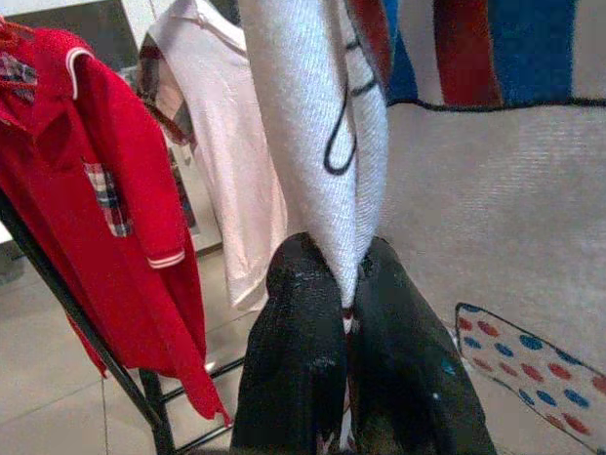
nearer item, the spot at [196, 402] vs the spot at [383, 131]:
The spot at [383, 131]
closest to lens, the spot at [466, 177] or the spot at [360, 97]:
The spot at [360, 97]
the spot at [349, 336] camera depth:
7.0 centimetres
